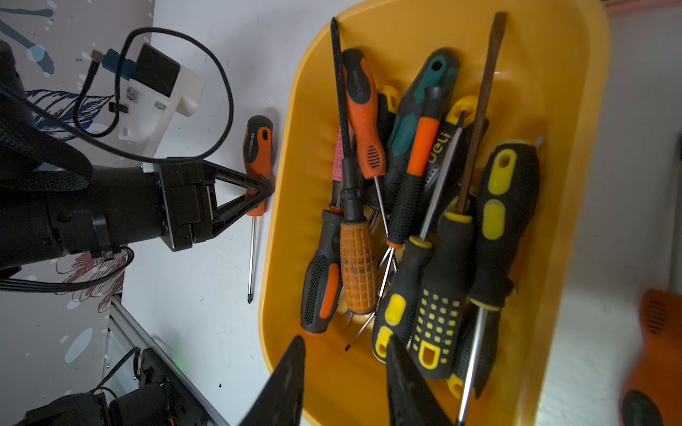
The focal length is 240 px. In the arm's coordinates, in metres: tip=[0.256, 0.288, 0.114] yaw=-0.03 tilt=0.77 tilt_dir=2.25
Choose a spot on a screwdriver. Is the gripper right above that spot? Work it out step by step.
Screwdriver: at (259, 125)
Going straight down, the gripper lands at: (399, 306)
Offset right in the picture ≈ -0.143 m
Offset up in the picture ≈ 0.146 m
Picture right, in the arm's axes = (cos(yaw), sin(yaw)) = (cos(-0.03), sin(-0.03)) = (1.000, -0.030)
Picture up, in the arm's axes = (-sin(yaw), cos(yaw)) = (0.030, 1.000)
Move = offset right × picture right + offset up × picture up = -0.143 × (1.000, -0.030) + 0.146 × (0.030, 1.000) = (-0.139, 0.150) m
New position = tip + move = (0.256, 0.288) + (-0.139, 0.150) = (0.117, 0.438) m
Length of the move = √((-0.139)² + 0.150²) = 0.205 m
Lined up (within 0.02 m)? 0.205 ≥ 0.02, so no
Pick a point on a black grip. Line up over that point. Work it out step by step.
Black grip: at (318, 311)
Going straight down, the gripper lands at: (399, 306)
Offset right in the picture ≈ -0.066 m
Offset up in the picture ≈ -0.013 m
Picture right, in the arm's axes = (cos(yaw), sin(yaw)) = (cos(-0.03), sin(-0.03)) = (1.000, -0.030)
Picture up, in the arm's axes = (-sin(yaw), cos(yaw)) = (0.030, 1.000)
Move = offset right × picture right + offset up × picture up = -0.066 × (1.000, -0.030) + (-0.013) × (0.030, 1.000) = (-0.066, -0.011) m
New position = tip + move = (0.256, 0.288) + (-0.066, -0.011) = (0.190, 0.277) m
Length of the move = √((-0.066)² + (-0.011)²) = 0.067 m
Already lined up (within 0.02 m)? 0.067 ≥ 0.02, so no
